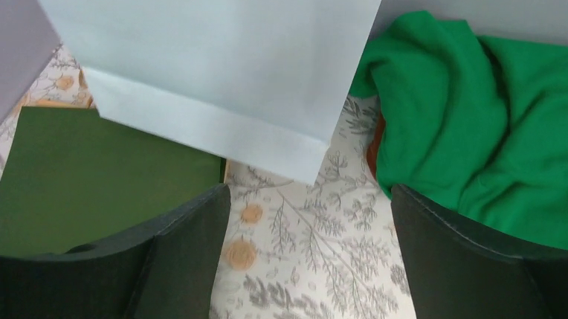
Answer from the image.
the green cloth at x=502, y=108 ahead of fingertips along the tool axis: 9 cm
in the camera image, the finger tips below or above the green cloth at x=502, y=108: below
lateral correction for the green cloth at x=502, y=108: right 14 cm
